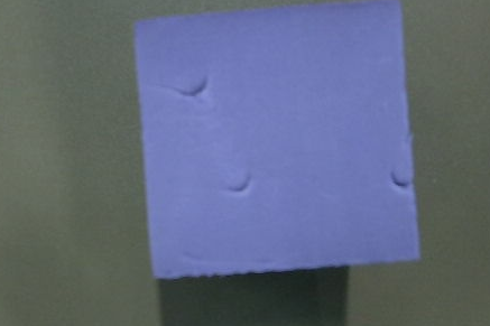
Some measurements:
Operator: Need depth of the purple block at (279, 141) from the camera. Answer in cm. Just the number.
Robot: 12.1
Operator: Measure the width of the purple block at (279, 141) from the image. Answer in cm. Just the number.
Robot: 6.1
